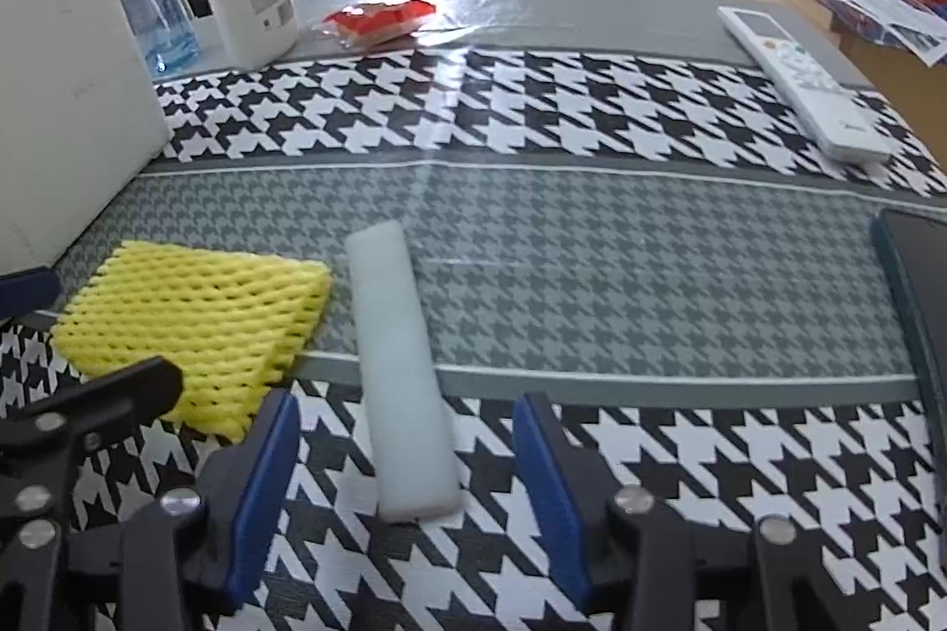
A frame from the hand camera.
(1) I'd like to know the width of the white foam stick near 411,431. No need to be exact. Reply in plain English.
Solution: From the image, the width of the white foam stick near 411,431 is estimated at 2 cm.
